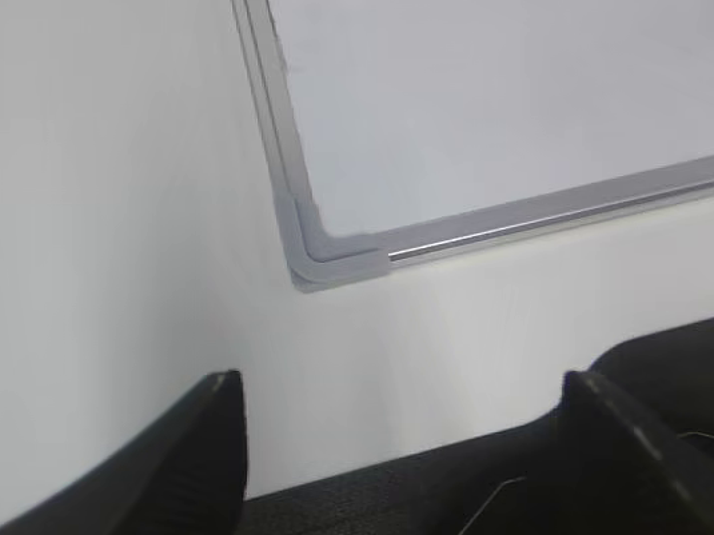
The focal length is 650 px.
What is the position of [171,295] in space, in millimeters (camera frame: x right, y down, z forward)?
(-85, 13, 305)

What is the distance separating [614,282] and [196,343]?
7.58 inches

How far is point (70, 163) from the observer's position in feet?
1.058

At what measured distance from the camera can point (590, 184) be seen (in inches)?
12.26

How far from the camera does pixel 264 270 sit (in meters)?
0.306

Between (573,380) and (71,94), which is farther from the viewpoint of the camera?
(71,94)

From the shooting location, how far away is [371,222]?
0.310m

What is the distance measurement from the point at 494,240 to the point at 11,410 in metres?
0.227

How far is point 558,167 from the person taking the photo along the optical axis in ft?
1.034

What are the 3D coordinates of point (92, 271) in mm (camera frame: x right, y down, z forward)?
(-122, 2, 308)

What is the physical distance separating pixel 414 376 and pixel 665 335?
0.115 metres

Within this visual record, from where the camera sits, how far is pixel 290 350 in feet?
0.974

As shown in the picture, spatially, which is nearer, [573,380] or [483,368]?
[573,380]

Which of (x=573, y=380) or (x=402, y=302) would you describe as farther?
(x=402, y=302)

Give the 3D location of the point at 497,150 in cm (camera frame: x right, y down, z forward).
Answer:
(6.9, -5.8, 31.8)

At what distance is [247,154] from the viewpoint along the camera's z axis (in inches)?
12.67

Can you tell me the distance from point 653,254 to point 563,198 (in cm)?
4.8

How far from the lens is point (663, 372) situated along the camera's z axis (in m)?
0.292

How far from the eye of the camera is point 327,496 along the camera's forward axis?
0.315m

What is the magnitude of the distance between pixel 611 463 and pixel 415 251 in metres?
0.215

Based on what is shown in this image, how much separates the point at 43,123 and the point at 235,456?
0.890ft
